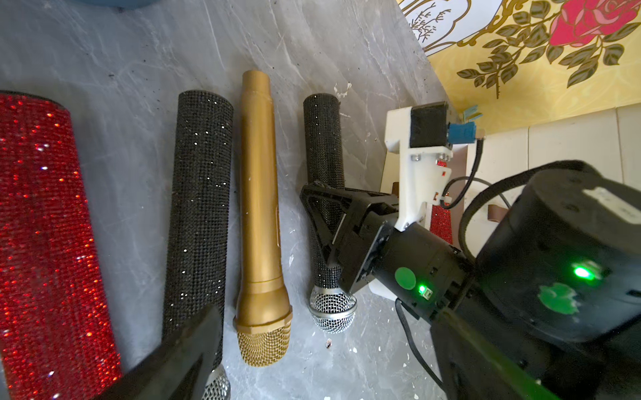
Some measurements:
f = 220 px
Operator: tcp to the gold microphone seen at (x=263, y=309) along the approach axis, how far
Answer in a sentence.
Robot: Along the tool axis, the gold microphone sits beyond the tool tip by 58 mm.
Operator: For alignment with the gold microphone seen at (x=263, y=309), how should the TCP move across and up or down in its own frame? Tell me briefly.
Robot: Go 46 mm left and 69 mm down.
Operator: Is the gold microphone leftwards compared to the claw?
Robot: yes
